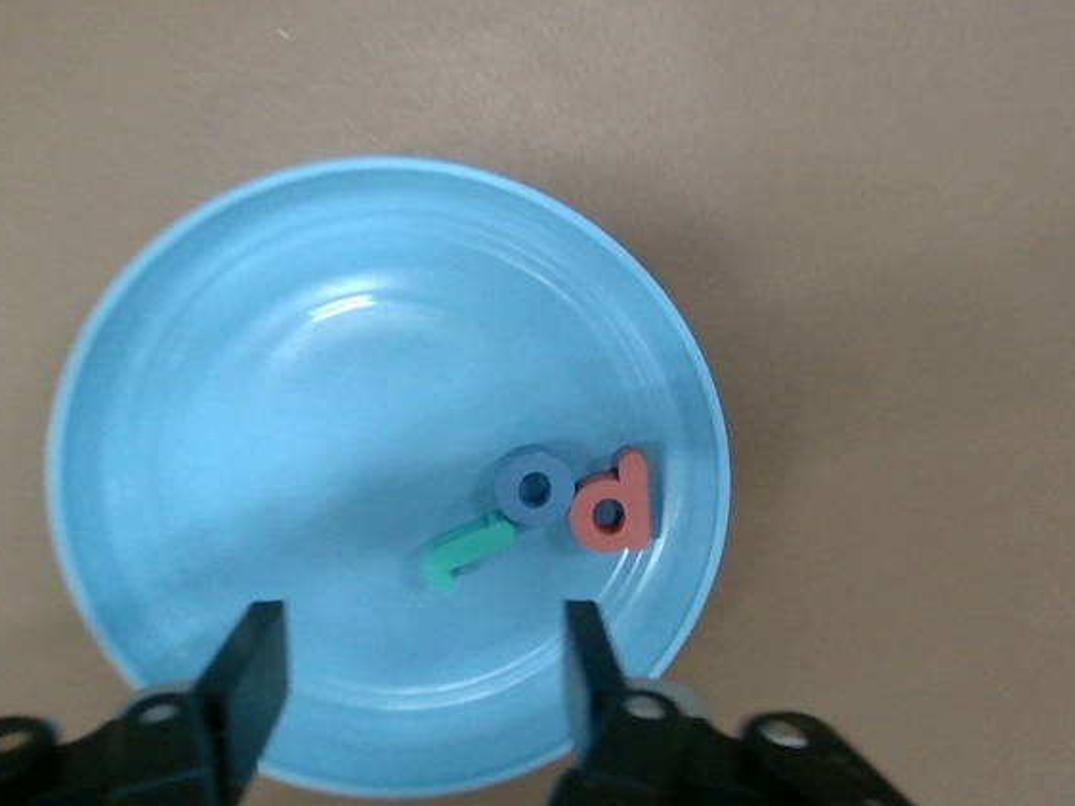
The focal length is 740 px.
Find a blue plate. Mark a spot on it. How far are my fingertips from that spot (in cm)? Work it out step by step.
Where the fingertips would meet: pixel (423, 635), depth ~ 16.4 cm
Blue plate: pixel (235, 327), depth ~ 22.4 cm
Ahead = object depth - fingertip depth = 22.4 - 16.4 = 6.0 cm
Right of the fingertips ~ -6.0 cm
Down from the fingertips ~ -7.1 cm
Straight-line distance = sqrt(ahead**2 + right**2 + down**2) = sqrt(6.0**2 + (-6.0)**2 + (-7.1)**2) = 11.1 cm
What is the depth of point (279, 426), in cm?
23.1
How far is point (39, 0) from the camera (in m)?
0.210
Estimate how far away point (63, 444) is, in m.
0.212
